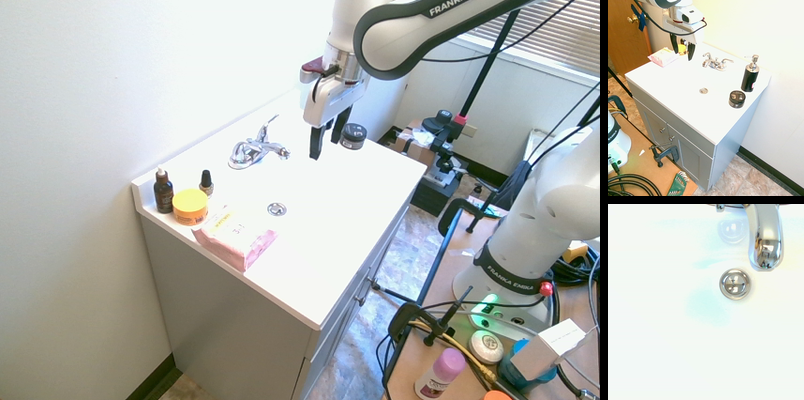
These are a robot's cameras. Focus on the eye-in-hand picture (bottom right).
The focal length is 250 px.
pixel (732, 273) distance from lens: 427mm
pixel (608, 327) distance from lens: 424mm
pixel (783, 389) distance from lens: 415mm
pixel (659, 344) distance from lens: 421mm
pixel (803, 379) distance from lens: 416mm
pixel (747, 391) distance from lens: 415mm
